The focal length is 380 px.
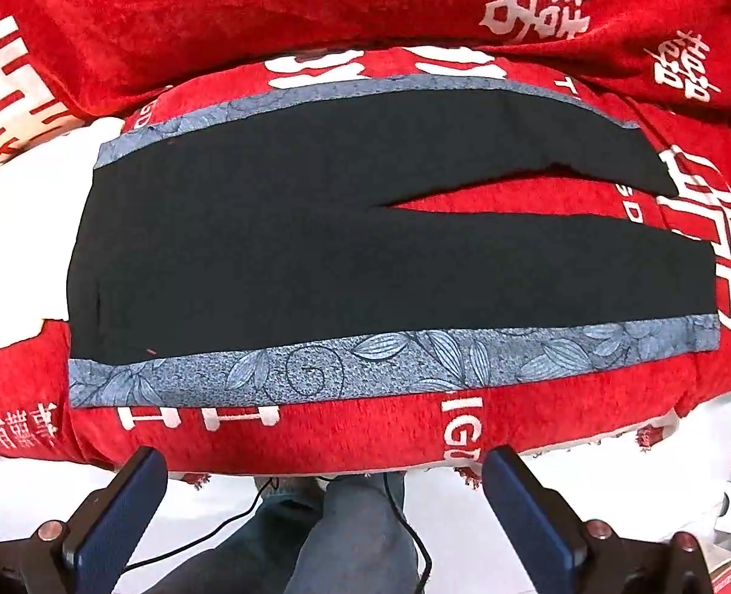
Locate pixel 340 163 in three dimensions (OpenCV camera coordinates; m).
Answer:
(-0.022, -0.131, 0.352)

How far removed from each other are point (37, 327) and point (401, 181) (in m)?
0.459

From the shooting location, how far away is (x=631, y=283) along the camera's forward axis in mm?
314

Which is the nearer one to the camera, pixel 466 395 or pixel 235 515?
pixel 466 395

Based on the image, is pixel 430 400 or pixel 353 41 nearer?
pixel 430 400

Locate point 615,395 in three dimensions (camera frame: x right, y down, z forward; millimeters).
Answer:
(260, 90, 313)

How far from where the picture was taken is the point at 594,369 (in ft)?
1.000

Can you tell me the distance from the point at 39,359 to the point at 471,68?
670 millimetres

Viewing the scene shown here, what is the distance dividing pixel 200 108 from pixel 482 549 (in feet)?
3.214

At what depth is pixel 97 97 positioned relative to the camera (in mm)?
390

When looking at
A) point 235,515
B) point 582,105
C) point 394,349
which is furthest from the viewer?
point 235,515

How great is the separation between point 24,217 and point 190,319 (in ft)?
1.243

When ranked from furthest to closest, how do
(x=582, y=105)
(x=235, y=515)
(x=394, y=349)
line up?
(x=235, y=515) → (x=582, y=105) → (x=394, y=349)

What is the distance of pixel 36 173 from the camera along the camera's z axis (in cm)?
39.4

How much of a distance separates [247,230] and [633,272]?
1.273ft

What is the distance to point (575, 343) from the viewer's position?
0.302 meters

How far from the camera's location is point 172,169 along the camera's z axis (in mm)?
360

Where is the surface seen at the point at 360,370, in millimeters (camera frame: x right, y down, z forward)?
(-4, 60, 303)

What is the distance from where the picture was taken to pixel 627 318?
1.003 feet

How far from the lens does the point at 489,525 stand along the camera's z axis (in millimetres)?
694

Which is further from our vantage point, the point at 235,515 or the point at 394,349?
the point at 235,515

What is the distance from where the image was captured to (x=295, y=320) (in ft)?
1.007
